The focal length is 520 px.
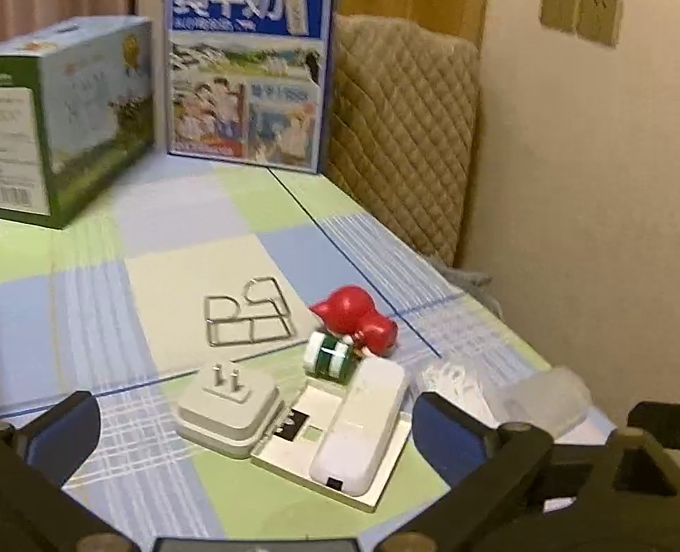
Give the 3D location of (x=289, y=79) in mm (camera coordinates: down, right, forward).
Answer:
(-256, -60, 647)

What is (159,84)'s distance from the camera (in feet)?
2.33

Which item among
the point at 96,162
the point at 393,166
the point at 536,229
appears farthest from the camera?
the point at 536,229

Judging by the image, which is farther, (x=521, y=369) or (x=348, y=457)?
(x=521, y=369)

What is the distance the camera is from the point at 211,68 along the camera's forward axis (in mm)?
648

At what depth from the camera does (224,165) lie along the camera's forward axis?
0.71 metres

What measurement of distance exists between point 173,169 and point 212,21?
214mm

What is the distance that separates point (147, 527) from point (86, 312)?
22.6 cm

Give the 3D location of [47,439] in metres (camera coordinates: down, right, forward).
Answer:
(0.036, -0.062, 0.096)

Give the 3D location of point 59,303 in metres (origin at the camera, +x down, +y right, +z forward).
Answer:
(0.026, -0.257, 0.433)

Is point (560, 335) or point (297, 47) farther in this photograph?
point (560, 335)

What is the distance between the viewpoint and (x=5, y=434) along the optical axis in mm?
85

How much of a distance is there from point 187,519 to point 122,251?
0.32 meters

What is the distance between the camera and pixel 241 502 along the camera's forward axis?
0.30 metres

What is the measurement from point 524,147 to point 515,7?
0.28 meters

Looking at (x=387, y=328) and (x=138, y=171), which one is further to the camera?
(x=138, y=171)

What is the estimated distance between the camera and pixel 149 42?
2.143ft

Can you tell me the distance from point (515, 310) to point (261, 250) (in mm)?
715

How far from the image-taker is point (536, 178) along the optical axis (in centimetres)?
96.7

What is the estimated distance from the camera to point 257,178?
2.266 ft

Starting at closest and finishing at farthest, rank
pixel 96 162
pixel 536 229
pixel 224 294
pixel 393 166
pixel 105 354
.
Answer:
pixel 105 354
pixel 224 294
pixel 96 162
pixel 393 166
pixel 536 229

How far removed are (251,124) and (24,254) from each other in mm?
348

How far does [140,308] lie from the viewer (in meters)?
0.45
